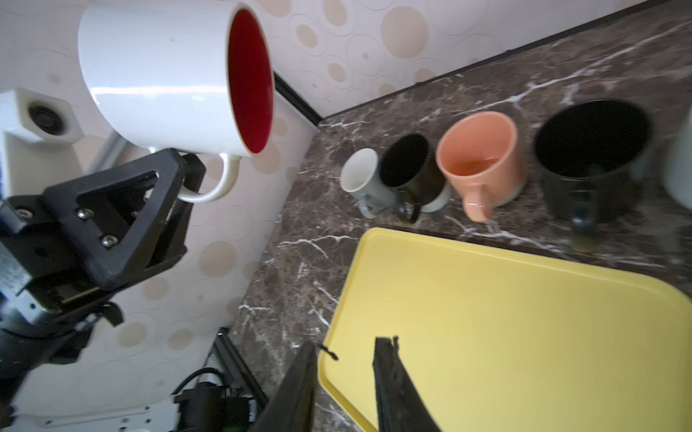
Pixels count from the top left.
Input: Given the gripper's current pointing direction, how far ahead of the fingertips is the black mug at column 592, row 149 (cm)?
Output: 19 cm.
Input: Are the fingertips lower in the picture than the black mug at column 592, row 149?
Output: Yes.
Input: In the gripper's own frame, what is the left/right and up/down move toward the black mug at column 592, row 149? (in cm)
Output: Right 27 cm, up 3 cm.
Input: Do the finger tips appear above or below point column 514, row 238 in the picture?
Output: Below.
